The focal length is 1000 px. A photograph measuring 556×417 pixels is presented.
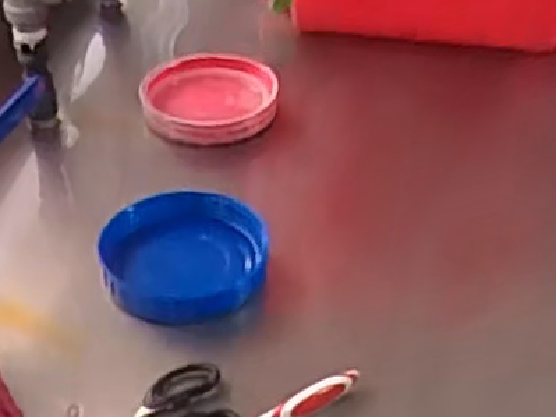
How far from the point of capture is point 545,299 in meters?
0.73

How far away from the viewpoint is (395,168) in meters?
0.84

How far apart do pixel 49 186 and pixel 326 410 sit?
39.1cm

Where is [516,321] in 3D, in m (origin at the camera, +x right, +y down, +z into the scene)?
(0.164, 0.078, 0.709)

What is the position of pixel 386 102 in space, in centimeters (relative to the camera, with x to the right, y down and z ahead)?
(9.6, -9.4, 91.3)

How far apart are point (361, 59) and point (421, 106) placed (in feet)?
0.28

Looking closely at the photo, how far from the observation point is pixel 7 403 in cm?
61.3

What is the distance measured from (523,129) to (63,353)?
44.6 centimetres

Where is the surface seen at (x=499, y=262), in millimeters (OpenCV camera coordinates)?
(163, 41, 760)

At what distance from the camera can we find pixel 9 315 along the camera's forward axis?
27.20 inches

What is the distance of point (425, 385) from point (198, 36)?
0.50 m

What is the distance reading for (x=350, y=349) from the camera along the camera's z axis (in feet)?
2.19

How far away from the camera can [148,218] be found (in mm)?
746

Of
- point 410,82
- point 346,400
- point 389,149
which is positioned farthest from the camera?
point 410,82

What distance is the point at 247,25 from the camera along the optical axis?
1033 mm

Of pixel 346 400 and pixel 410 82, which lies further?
pixel 410 82

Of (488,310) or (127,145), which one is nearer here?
(488,310)

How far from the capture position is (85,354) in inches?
26.27

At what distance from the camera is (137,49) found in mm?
1076

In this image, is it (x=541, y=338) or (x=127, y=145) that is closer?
(x=541, y=338)

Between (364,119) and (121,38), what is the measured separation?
31.4 cm

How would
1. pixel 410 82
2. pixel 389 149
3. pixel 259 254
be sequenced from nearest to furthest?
pixel 259 254 → pixel 389 149 → pixel 410 82

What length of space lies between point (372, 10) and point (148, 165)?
274 millimetres
